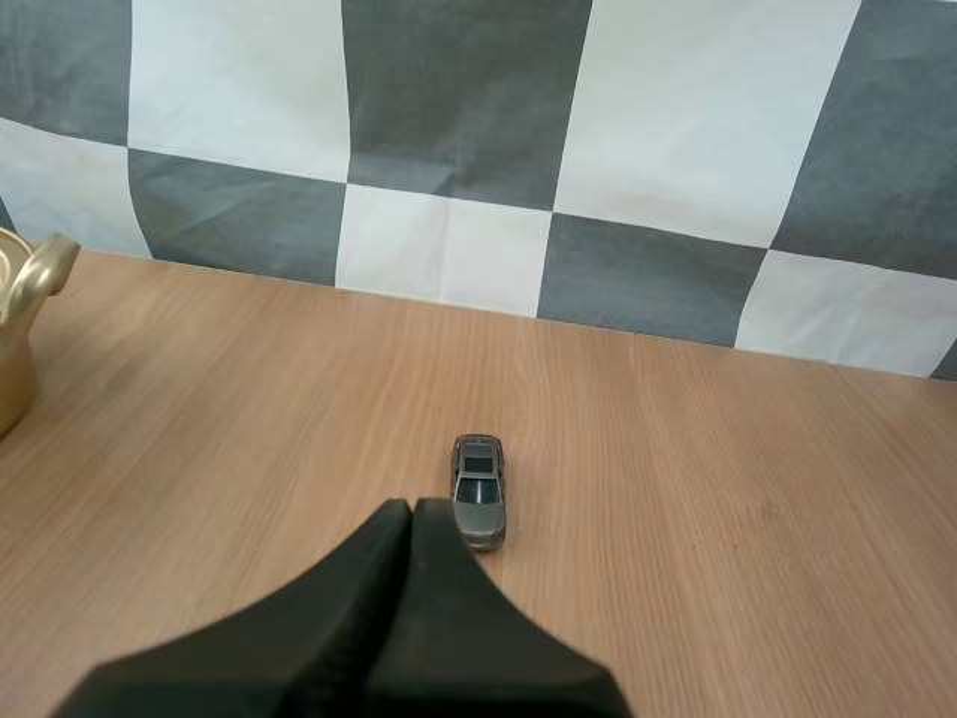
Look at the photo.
> Is the car near column 476, row 452 small enough across to fit a 4 centimeters opening? Format: JSON
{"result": true}
> Depth of the car near column 476, row 452 from the viewer in centimeters? Format: JSON
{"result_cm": 28.7}
